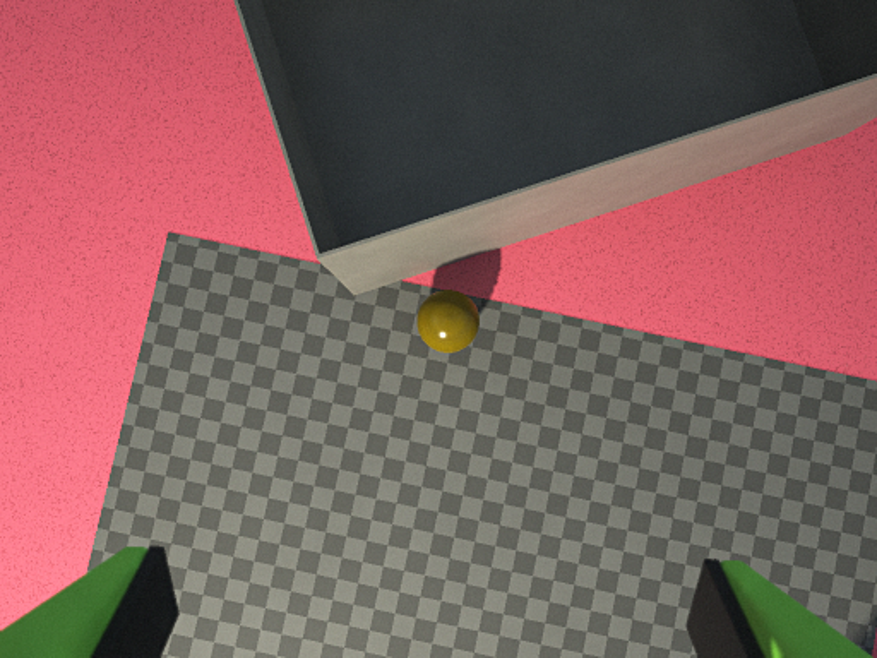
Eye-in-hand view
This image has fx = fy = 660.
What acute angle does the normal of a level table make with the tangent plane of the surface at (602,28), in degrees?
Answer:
90
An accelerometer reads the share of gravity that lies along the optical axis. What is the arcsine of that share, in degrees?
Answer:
86
